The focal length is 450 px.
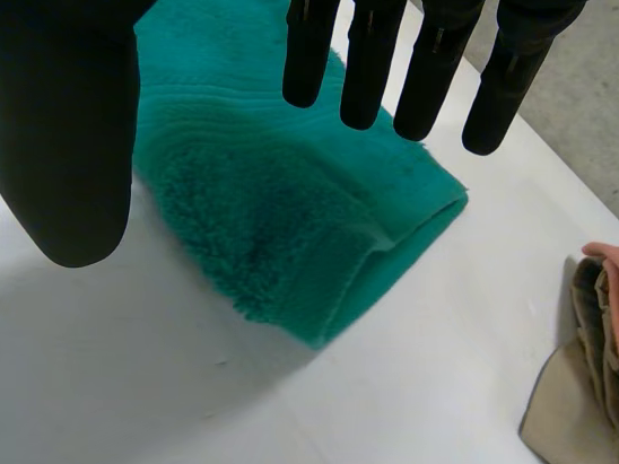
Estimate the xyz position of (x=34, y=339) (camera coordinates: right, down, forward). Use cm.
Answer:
(-6.6, 2.6, 10.5)

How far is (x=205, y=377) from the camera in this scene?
124mm

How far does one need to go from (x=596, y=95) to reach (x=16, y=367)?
0.608 metres

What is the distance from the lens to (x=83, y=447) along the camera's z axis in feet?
0.321

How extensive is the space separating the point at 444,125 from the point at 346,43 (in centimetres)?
10.1

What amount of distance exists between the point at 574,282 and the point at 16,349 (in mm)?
325

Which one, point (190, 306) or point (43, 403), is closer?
point (43, 403)

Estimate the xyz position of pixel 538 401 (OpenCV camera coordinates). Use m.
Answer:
(0.103, 0.076, 0.201)

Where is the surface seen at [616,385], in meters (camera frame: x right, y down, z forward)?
(0.143, 0.072, 0.208)

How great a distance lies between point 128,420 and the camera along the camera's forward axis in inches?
4.18

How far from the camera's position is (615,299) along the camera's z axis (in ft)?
0.727

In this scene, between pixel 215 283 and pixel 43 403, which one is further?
pixel 215 283

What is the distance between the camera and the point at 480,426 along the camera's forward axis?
177mm

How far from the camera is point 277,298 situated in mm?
148

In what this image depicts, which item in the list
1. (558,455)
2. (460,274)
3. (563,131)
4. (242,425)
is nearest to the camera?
(242,425)

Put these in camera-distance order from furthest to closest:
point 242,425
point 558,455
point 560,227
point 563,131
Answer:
point 563,131 → point 560,227 → point 558,455 → point 242,425

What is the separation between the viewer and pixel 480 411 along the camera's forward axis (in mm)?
182

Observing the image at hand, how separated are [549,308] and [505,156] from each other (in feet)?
0.597

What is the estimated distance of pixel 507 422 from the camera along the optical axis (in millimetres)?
188

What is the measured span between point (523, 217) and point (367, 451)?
0.857ft

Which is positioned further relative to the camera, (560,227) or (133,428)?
(560,227)

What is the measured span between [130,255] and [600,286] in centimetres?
28.0

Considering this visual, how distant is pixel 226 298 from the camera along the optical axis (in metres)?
0.144
